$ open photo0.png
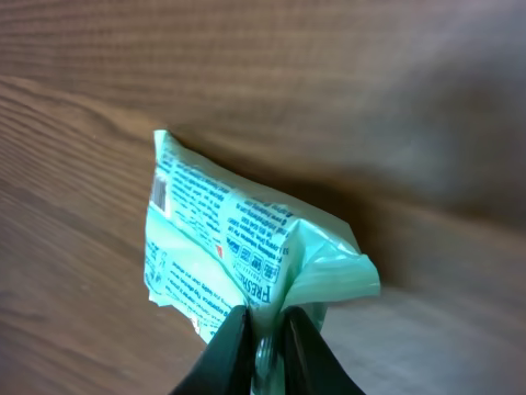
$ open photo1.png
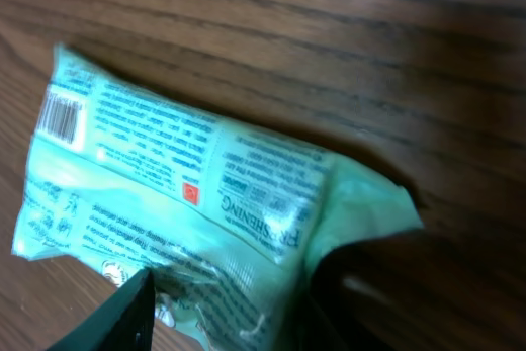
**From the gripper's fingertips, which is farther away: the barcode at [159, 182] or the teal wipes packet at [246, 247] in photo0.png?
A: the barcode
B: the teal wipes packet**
A

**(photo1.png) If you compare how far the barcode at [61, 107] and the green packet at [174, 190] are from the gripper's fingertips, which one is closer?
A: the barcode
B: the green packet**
B

